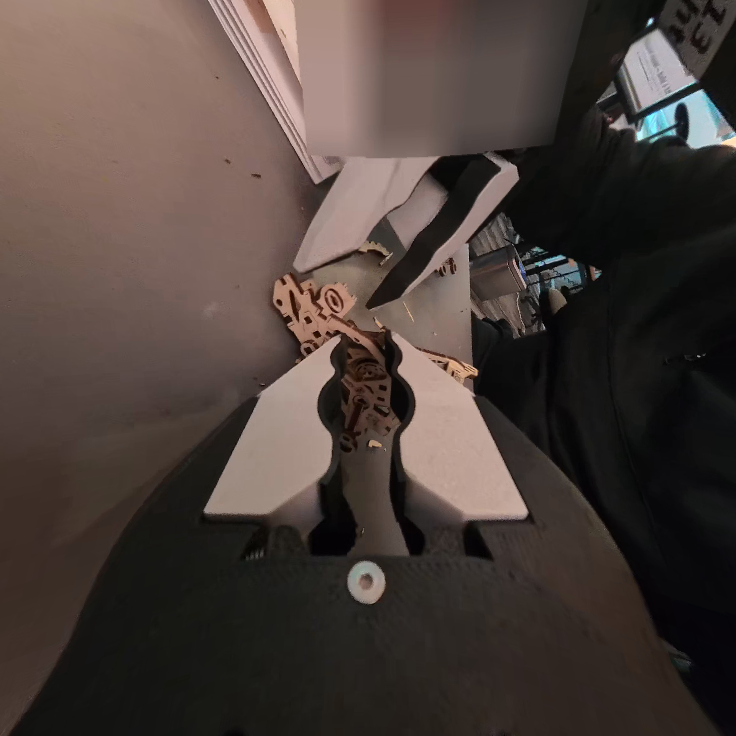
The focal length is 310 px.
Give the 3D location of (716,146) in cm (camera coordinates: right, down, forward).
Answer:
(31.2, -19.8, 27.6)

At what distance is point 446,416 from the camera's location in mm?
87

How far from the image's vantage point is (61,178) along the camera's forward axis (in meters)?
0.097

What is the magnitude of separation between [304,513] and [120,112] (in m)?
0.154

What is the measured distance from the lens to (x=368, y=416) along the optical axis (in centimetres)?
16.1

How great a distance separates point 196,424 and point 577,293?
41.7 centimetres

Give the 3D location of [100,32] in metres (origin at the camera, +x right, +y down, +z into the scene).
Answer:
(-0.097, -0.122, 0.112)

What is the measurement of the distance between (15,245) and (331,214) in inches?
3.63

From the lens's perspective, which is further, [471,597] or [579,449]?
[579,449]

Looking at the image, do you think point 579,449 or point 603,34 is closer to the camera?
point 603,34

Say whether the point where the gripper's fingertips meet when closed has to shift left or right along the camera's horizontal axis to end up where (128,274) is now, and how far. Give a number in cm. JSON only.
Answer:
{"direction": "left", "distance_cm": 8.3}

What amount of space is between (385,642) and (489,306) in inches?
121.97

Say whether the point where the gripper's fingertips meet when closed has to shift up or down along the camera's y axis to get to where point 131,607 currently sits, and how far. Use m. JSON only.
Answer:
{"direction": "down", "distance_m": 0.054}

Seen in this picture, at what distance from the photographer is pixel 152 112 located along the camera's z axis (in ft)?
0.400

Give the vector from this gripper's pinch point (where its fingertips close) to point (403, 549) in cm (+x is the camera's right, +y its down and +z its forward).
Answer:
(2.3, 13.7, 5.4)

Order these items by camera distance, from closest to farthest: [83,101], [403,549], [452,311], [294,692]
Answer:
[294,692] → [83,101] → [403,549] → [452,311]

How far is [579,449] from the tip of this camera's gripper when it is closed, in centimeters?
23.9

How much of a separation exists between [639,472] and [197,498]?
0.309 metres

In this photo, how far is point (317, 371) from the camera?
10.6 centimetres

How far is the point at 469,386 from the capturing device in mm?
346

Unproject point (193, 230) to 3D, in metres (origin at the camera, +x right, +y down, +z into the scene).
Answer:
(-0.072, -0.057, 0.128)

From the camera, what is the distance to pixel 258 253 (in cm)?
15.2

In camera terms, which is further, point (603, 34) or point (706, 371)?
point (706, 371)

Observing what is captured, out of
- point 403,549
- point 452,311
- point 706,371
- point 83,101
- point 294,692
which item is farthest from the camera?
point 452,311

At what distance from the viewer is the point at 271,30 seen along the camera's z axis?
0.546 feet

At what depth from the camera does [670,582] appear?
0.738 ft

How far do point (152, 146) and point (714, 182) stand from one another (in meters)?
0.403
